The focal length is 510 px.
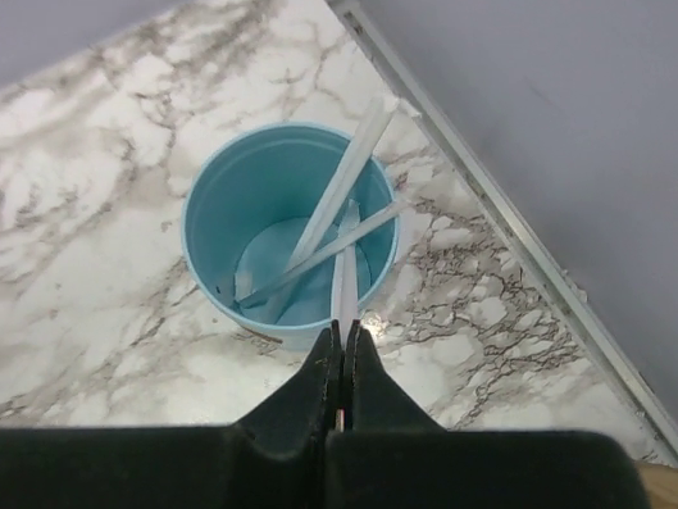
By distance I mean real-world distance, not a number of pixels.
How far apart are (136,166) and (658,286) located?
409 mm

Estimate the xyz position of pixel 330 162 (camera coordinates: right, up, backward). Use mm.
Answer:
(-5, 52, -290)

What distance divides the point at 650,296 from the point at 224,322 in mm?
321

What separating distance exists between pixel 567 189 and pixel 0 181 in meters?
0.443

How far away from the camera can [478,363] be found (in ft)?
1.261

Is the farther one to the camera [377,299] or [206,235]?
[377,299]

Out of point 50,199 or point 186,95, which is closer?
point 50,199

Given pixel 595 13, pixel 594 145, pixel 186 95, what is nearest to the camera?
pixel 595 13

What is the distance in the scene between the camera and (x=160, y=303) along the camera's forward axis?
38.9 cm

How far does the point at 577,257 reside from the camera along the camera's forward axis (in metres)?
0.413

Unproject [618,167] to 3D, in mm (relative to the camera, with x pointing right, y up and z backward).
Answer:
(183, 57, -321)

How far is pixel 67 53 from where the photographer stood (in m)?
0.437

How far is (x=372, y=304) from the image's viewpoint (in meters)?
0.394

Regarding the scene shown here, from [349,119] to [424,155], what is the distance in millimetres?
71

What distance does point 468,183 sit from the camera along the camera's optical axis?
16.92 inches

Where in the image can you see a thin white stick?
[344, 273]

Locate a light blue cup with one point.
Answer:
[291, 235]

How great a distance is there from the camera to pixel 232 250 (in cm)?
36.0

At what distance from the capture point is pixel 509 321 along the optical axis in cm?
39.3
